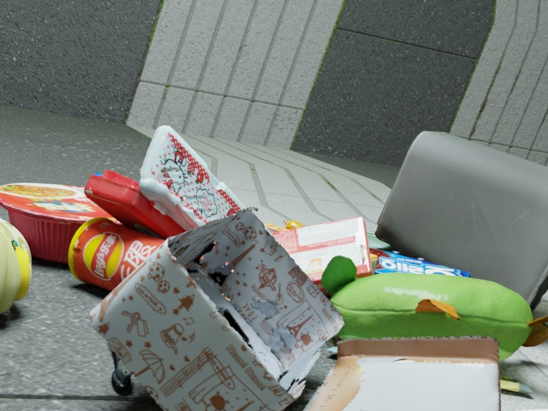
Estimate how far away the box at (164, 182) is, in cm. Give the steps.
Edge pixels: (159, 126), (238, 212)
Real size across the line of sight: about 12.8 cm
Apparent size = sqrt((238 - 159)^2 + (212 - 126)^2) = 117 px
Focal length: about 650 px
Depth = focal length * real size / apparent size = 650 * 12.8 / 117 = 71.1 cm
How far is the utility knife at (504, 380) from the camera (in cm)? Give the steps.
Edge pixels: (330, 348), (532, 392)
Real size across the line of sight: about 19.5 cm
Apparent size = sqrt((532 - 330)^2 + (392 - 348)^2) = 207 px
Depth = focal length * real size / apparent size = 650 * 19.5 / 207 = 61.2 cm
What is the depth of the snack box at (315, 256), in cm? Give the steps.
Edge pixels: (272, 235), (364, 219)
Real size across the line of sight: about 10.8 cm
Apparent size = sqrt((364 - 272)^2 + (235 - 219)^2) = 93 px
Depth = focal length * real size / apparent size = 650 * 10.8 / 93 = 75.5 cm
